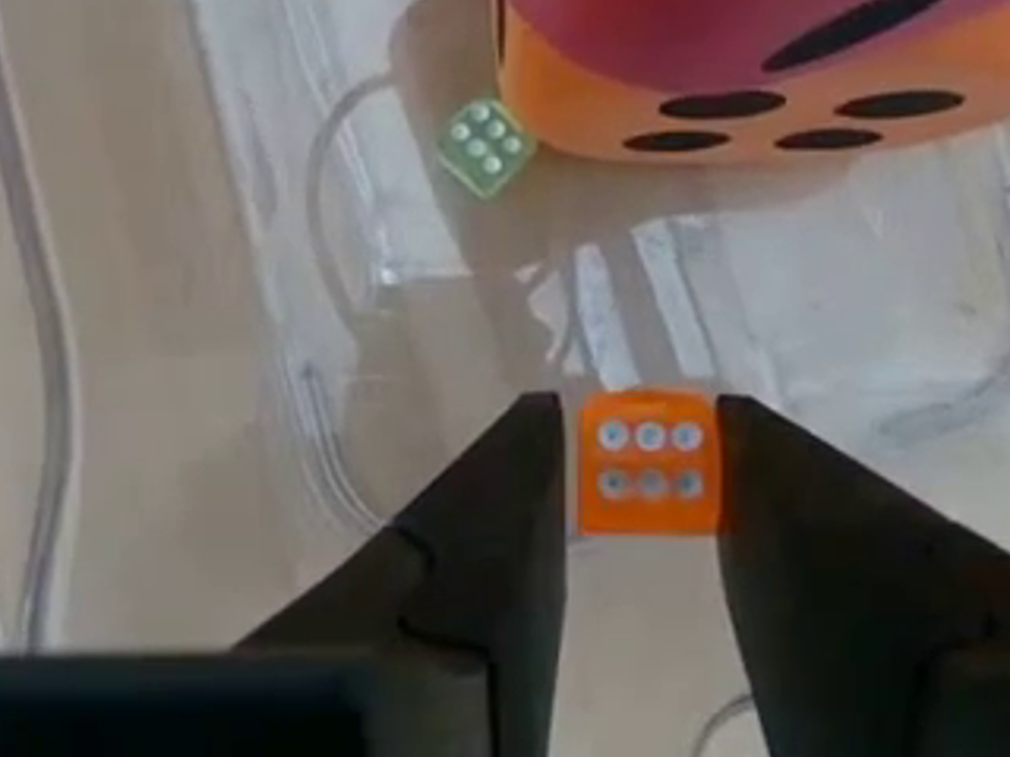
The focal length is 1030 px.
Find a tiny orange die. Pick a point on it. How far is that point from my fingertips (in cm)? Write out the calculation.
Where the fingertips would meet: at (655, 440), depth: about 10.9 cm
Tiny orange die: at (651, 465), depth: about 9.9 cm
Ahead = object depth - fingertip depth = 9.9 - 10.9 = -1.0 cm
Right of the fingertips: about -0.1 cm
Down from the fingertips: about 0.1 cm
Total distance = sqrt(ahead^2 + right^2 + down^2) = sqrt((-1.0)^2 + (-0.1)^2 + 0.1^2) = 1.0 cm
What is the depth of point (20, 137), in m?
0.182
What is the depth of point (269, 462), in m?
0.182
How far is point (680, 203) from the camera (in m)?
0.194
